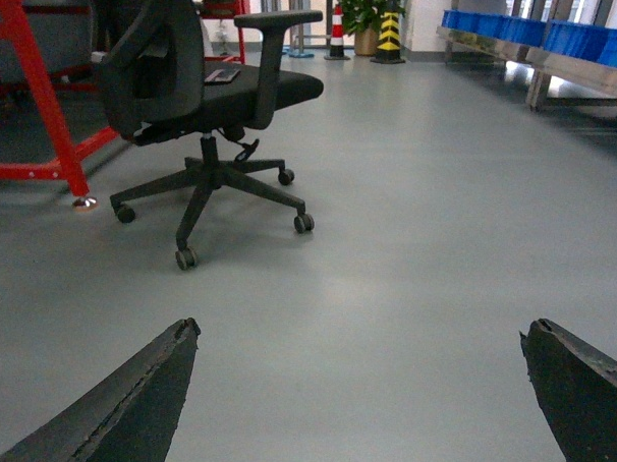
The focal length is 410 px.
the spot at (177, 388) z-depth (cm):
9.2
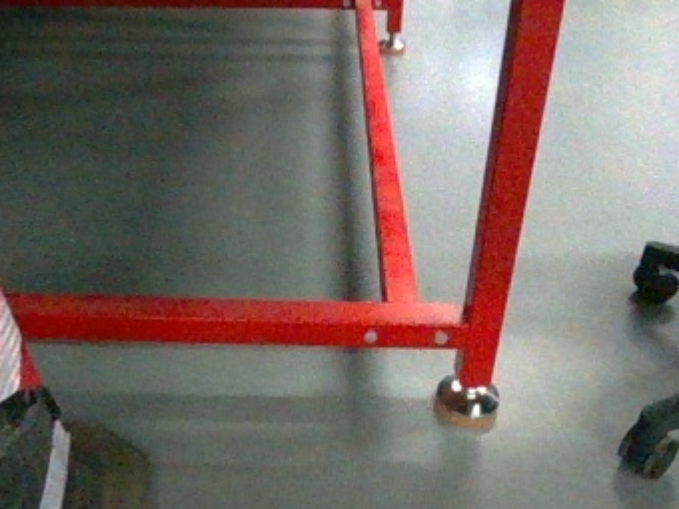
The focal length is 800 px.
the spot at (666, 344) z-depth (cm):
114.2
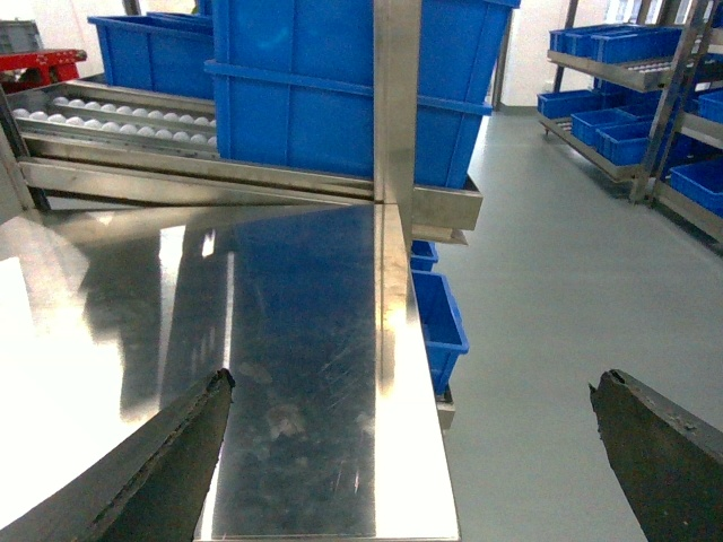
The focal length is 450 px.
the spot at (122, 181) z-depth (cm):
74.4
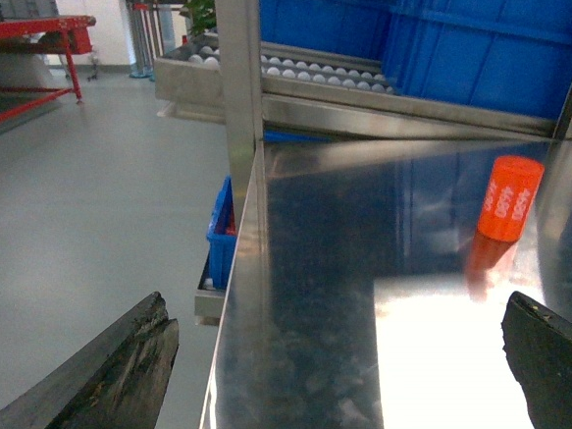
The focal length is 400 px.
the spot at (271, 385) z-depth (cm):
27.0
